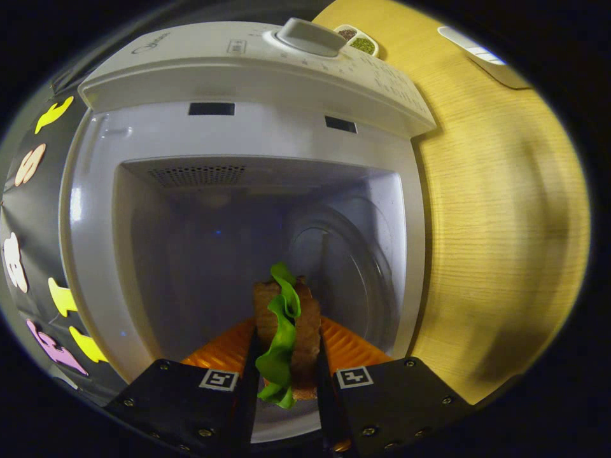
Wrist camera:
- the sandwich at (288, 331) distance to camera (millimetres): 96
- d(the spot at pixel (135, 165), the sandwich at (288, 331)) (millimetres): 122
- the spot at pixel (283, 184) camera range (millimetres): 154
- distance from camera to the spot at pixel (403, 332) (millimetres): 140
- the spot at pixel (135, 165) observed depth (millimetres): 64
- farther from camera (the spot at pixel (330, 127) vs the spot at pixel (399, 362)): spot at pixel (330, 127)
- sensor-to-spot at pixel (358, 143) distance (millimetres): 115
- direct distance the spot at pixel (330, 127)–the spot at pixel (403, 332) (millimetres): 185
